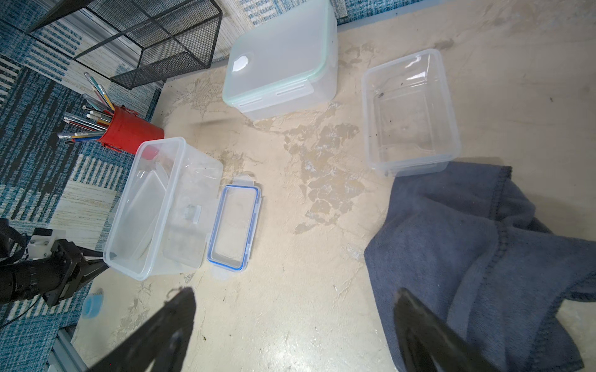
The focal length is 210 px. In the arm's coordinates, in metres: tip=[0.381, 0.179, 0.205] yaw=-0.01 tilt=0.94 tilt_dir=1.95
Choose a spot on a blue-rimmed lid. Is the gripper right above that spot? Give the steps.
Blue-rimmed lid: at (230, 242)
Spot straight below the gripper: (369, 285)
Gap right in the picture ≈ -0.230 m
Gap up in the picture ≈ 0.059 m
Picture right, in the arm's axes = (cos(yaw), sin(yaw)) = (cos(-0.01), sin(-0.01)) = (1.000, -0.010)
Picture up, in the arm's axes = (-sin(yaw), cos(yaw)) = (0.010, 1.000)
Move = gap right × picture right + gap up × picture up = -0.230 × (1.000, -0.010) + 0.059 × (0.010, 1.000) = (-0.229, 0.061) m
Goal = tip + move = (0.381, 0.179) + (-0.229, 0.061) = (0.152, 0.240) m
Distance to move = √((-0.229)² + 0.061²) = 0.237 m
Lined up (within 0.02 m)? 0.237 ≥ 0.02, so no
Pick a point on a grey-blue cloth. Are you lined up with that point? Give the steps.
Grey-blue cloth: at (462, 245)
Spot straight below the gripper: (369, 285)
Gap right in the picture ≈ 0.087 m
Gap up in the picture ≈ 0.032 m
Picture right, in the arm's axes = (cos(yaw), sin(yaw)) = (cos(-0.01), sin(-0.01)) = (1.000, -0.010)
Picture up, in the arm's axes = (-sin(yaw), cos(yaw)) = (0.010, 1.000)
Move = gap right × picture right + gap up × picture up = 0.087 × (1.000, -0.010) + 0.032 × (0.010, 1.000) = (0.087, 0.031) m
Goal = tip + move = (0.381, 0.179) + (0.087, 0.031) = (0.468, 0.210) m
Distance to move = √(0.087² + 0.031²) = 0.092 m
Lined up (within 0.02 m)? 0.092 ≥ 0.02, so no
